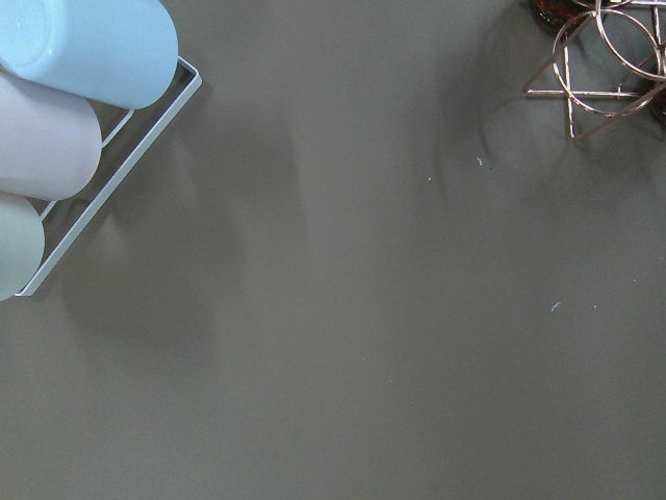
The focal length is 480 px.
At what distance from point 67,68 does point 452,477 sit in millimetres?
385

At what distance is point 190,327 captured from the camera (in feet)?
1.272

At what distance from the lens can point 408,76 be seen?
1.380 feet

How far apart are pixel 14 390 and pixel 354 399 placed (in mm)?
266

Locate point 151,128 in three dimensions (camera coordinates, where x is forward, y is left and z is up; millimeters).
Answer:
(405, 152, 104)

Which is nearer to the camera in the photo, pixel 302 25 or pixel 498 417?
pixel 498 417

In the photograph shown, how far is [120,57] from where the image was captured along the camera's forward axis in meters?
0.279

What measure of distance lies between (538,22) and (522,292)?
0.242 metres

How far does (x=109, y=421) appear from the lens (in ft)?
1.235

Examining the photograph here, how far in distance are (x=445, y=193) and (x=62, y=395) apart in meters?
0.348

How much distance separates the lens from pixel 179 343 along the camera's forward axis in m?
0.386

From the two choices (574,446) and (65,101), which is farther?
(574,446)

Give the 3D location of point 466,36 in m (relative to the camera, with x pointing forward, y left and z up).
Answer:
(0.427, -0.118, 0.191)

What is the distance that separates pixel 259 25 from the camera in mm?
420

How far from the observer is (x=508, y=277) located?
40.4cm

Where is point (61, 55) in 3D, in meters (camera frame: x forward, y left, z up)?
(0.251, 0.141, 0.103)

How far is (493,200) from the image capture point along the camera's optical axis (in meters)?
0.411

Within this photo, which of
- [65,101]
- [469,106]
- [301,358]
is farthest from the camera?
[469,106]

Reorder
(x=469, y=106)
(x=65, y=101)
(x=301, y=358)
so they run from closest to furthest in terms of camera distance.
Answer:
1. (x=65, y=101)
2. (x=301, y=358)
3. (x=469, y=106)

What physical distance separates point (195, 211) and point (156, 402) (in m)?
0.154

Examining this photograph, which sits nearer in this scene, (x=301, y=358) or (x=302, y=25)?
(x=301, y=358)

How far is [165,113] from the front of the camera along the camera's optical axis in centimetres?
39.9

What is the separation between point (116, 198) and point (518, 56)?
0.367 meters
